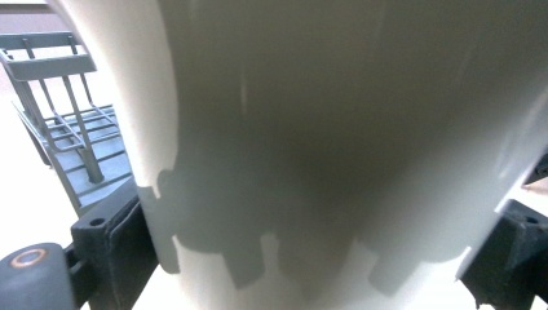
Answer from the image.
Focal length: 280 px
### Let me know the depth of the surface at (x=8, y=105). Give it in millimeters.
Close to 347 mm.

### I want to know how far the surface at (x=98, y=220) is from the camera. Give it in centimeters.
6.4 cm from the camera.

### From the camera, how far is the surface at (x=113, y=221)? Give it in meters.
0.064 m.

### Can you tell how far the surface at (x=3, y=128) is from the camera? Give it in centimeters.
Roughly 29.2 cm from the viewpoint.

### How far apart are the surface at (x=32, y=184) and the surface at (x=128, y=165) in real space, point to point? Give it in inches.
Close to 3.2 in.

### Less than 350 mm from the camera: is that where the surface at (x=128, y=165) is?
Yes

